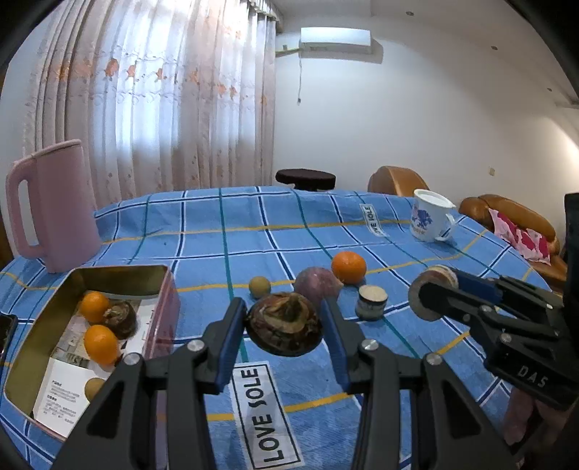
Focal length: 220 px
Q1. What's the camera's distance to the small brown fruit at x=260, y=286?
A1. 9.5 inches

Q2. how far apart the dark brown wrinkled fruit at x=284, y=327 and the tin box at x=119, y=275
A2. 8.4 inches

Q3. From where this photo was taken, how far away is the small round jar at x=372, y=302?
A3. 8.2 inches

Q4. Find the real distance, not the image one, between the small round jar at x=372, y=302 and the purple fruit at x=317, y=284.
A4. 2.4 inches

